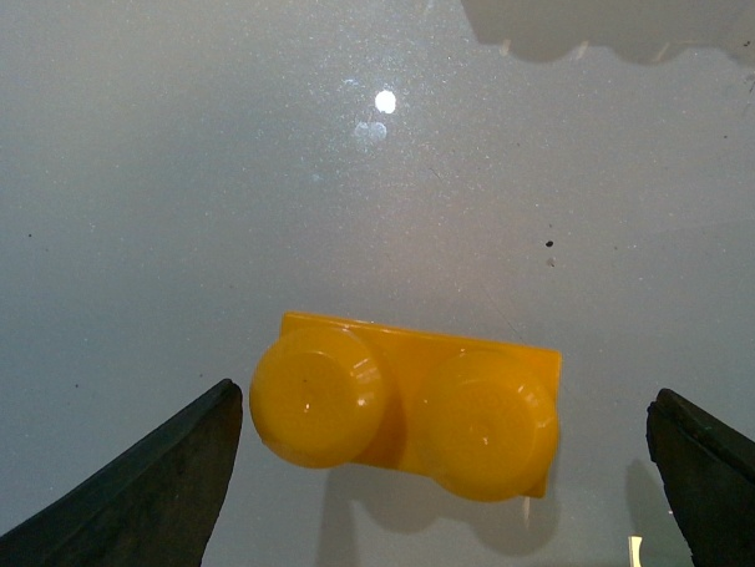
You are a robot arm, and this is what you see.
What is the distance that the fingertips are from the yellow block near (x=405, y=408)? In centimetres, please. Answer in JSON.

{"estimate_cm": 0.8}

